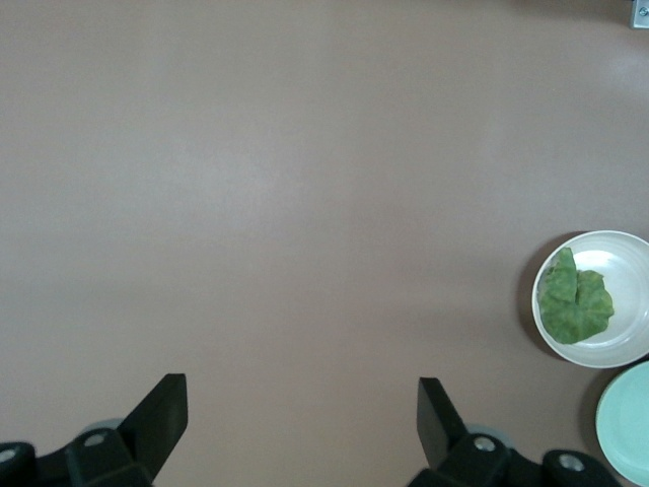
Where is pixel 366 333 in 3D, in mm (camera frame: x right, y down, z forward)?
(60, 131, 604)

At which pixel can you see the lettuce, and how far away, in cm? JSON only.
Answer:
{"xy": [575, 299], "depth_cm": 56.2}

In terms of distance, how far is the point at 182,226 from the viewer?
0.609 meters

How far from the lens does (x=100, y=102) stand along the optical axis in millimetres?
603

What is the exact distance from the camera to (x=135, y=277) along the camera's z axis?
62.0 centimetres

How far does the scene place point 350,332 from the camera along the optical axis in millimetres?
605

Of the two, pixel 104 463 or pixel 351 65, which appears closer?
pixel 104 463

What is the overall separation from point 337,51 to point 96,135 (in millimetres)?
392

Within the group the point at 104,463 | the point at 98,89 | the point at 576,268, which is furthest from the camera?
the point at 98,89

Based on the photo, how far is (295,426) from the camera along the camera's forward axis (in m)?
0.621

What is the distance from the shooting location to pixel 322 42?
57.6cm

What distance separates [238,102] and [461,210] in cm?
37.1

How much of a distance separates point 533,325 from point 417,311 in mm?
175

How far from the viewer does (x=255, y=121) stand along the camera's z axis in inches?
23.26

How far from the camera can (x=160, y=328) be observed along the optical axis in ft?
2.045

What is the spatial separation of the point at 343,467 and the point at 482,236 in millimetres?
420

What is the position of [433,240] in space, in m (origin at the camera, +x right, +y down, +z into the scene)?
(0.158, -0.010, 0.588)
